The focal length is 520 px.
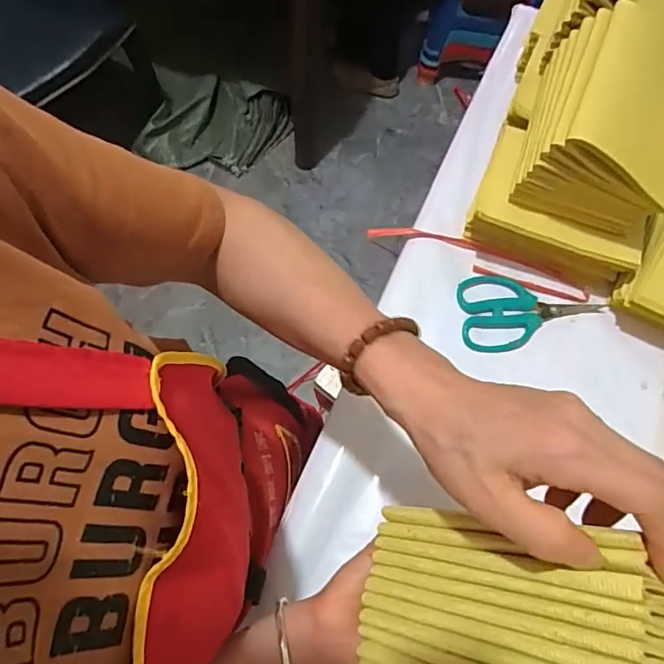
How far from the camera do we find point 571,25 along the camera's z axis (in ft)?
1.690

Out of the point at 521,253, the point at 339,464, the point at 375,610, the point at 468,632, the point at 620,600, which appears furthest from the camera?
the point at 521,253

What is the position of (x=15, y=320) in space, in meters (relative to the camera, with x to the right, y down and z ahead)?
(-0.120, -0.004, 0.196)

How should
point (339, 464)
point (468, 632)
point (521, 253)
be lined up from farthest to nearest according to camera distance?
1. point (521, 253)
2. point (339, 464)
3. point (468, 632)

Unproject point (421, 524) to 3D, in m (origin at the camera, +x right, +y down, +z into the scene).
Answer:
(0.052, 0.112, 0.300)

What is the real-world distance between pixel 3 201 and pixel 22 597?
14.9cm

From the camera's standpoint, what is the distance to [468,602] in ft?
0.841

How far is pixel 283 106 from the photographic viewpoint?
68.36 inches

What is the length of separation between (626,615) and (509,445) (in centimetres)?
7.6

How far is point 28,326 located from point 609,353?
0.537 metres

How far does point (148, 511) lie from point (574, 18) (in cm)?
57.8

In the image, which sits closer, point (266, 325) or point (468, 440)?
point (468, 440)

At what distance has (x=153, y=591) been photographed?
23.3cm

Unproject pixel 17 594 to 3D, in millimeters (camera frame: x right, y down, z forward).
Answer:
(-113, 95, 185)

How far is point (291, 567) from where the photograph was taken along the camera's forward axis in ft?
1.511

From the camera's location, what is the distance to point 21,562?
0.615 ft

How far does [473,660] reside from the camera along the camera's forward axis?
9.56 inches

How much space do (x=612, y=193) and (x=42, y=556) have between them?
48.8cm

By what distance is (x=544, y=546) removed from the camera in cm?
21.0

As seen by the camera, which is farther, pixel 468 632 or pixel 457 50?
pixel 457 50

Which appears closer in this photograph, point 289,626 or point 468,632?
point 468,632

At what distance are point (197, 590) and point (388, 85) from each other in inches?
71.90

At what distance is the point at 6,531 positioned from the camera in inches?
7.23
